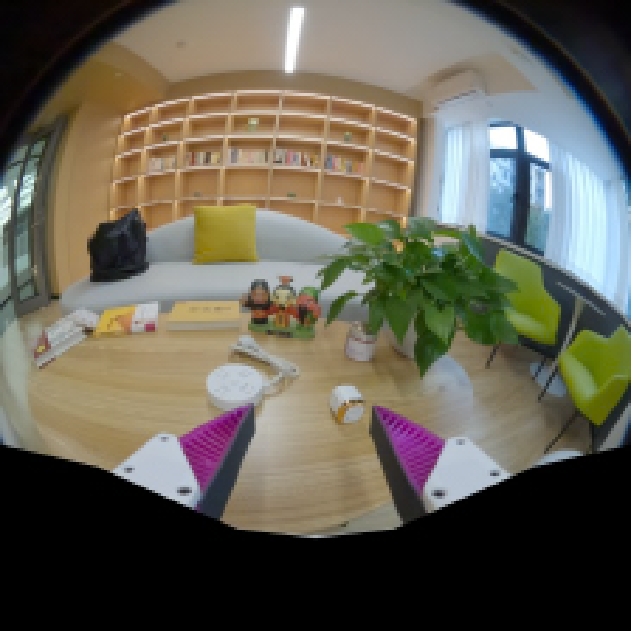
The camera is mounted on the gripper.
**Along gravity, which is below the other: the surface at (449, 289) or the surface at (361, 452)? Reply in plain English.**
Of the surface at (449, 289) and the surface at (361, 452), the surface at (361, 452) is lower.

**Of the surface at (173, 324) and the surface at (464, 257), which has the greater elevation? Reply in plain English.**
The one that's higher is the surface at (464, 257).

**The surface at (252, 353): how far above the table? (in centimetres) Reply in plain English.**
Relative to the table, the height of the surface at (252, 353) is 1.9 centimeters.

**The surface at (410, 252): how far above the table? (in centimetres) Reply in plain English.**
Measured up from the table, the surface at (410, 252) is at 25.6 centimeters.

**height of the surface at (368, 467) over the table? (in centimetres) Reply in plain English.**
Measured up from the table, the surface at (368, 467) is at 0.0 centimeters.

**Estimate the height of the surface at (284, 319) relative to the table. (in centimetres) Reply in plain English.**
Relative to the table, the height of the surface at (284, 319) is 3.4 centimeters.

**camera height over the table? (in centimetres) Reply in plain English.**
The lens's height over the table is 31.6 centimeters.

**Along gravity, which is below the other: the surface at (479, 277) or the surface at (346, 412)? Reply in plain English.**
Of the surface at (479, 277) and the surface at (346, 412), the surface at (346, 412) is lower.

